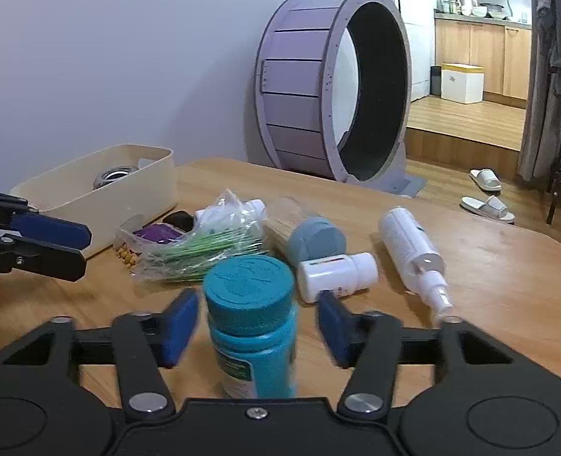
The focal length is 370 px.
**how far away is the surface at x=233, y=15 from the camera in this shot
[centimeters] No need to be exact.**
115 centimeters.

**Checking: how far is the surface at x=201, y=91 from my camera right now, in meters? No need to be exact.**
Depth: 1.16 meters.

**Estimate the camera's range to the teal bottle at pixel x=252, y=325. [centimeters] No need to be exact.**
It's about 17 centimeters away.

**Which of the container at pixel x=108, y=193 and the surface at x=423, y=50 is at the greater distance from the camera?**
The surface at x=423, y=50, it's more distant.

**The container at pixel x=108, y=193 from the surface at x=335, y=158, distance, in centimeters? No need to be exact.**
approx 93 centimeters

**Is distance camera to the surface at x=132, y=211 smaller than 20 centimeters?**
no

